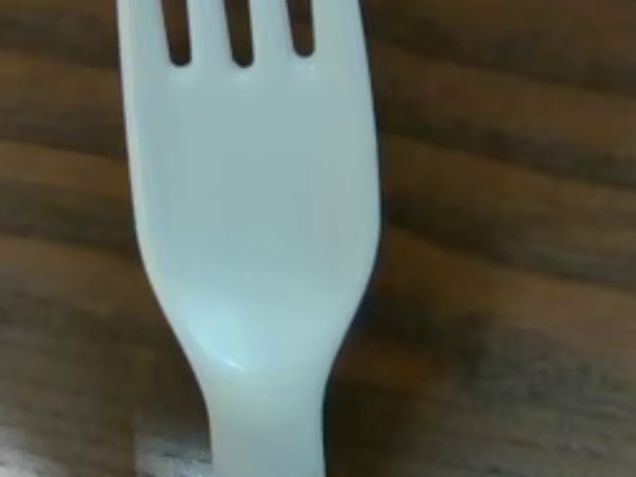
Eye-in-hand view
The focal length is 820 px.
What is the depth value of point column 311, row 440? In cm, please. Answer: around 9.6cm
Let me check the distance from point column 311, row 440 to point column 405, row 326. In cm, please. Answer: around 1.7cm
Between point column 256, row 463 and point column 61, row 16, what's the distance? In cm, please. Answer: around 5.5cm
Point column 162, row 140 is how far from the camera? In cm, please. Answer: around 8.6cm
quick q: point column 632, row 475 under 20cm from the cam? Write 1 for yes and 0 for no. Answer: 1
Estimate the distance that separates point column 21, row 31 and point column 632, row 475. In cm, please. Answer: around 8.8cm
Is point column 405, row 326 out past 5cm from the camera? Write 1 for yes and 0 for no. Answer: 1
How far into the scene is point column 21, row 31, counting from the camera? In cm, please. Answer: around 8.6cm
